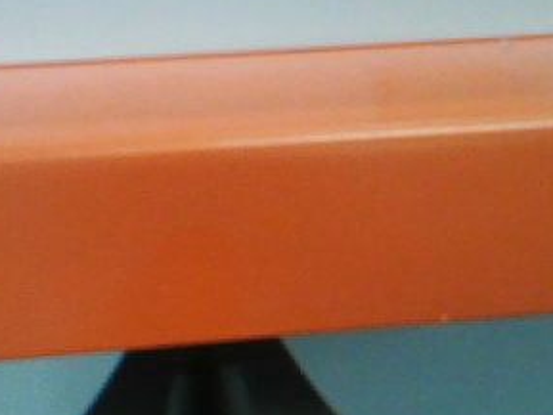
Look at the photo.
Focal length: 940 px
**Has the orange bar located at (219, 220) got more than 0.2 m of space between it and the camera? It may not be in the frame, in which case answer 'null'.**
No

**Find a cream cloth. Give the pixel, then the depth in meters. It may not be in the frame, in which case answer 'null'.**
null

